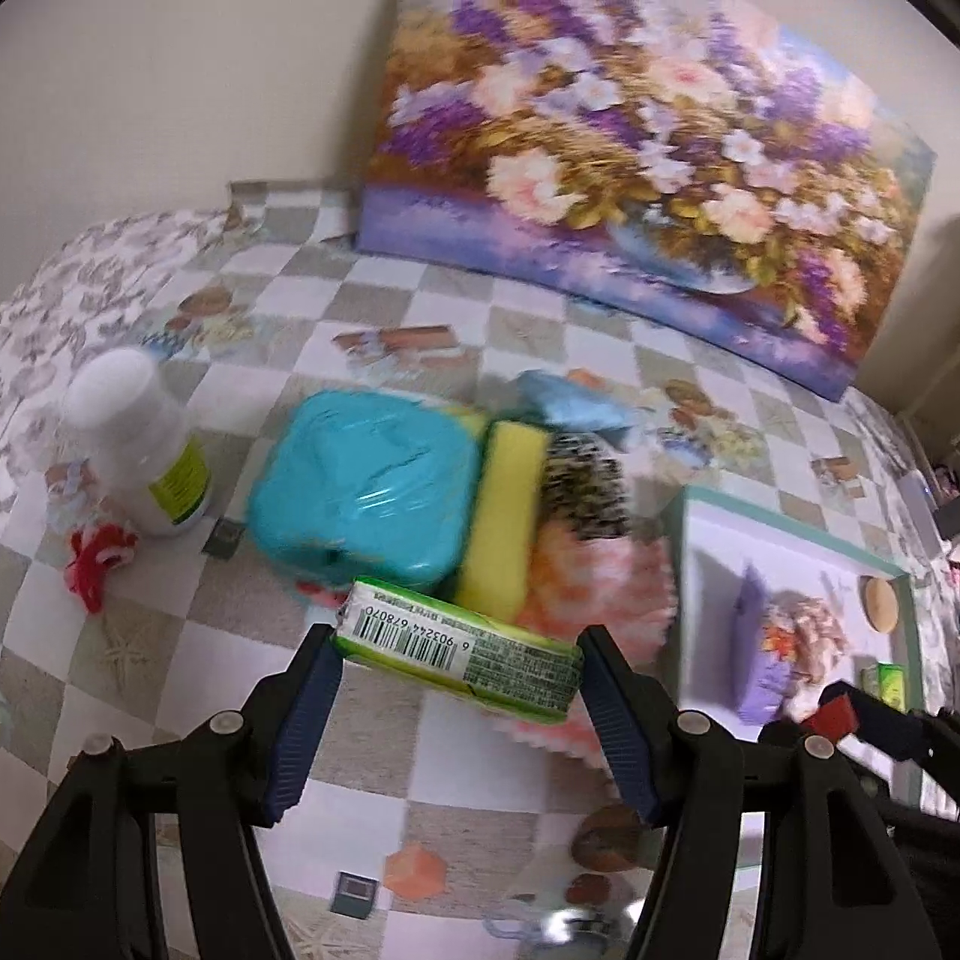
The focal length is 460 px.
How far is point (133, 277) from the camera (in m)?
0.347
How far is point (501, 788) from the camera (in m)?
0.195
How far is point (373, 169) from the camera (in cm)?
32.9
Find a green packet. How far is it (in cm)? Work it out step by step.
Location: (525, 675)
Opposite edges: (445, 689), (471, 612)
Size in pixels = √((471 - 445)² + (689 - 612)²) = 81 px
Physical size ≈ 2.0 cm
Depth = focal length × physical size / size in pixels = 460 × 2.0 / 81 = 11.4 cm
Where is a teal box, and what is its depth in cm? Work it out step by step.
Location: (367, 485)
Opposite edges: (265, 472), (468, 512)
Size in pixels = √((468 - 265)² + (512 - 472)²) = 207 px
Physical size ≈ 7.9 cm
Depth = focal length × physical size / size in pixels = 460 × 7.9 / 207 = 17.6 cm
